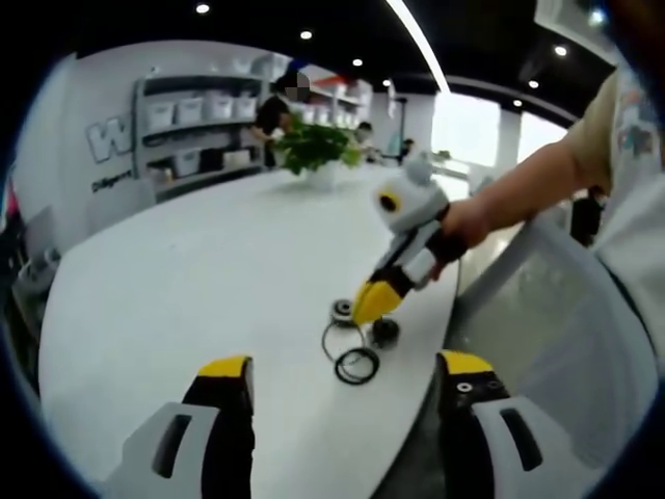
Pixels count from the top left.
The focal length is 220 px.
1. I'd like to know how much farther point (251, 95) is than point (376, 363) from where the camera is. [centimeters]
186.6 cm
2. I'd like to know how much farther point (314, 159) is than point (312, 235) from where the camera is. [centimeters]
28.9 cm
3. I'd like to know how much farther point (263, 273) is than point (461, 390) from where the camera is. [centimeters]
30.6 cm
4. what depth is point (289, 182) at
[centimeters]
105.2 cm
5. For the log: distance between point (461, 390) and point (289, 182) (centimeters)?
111.4 cm
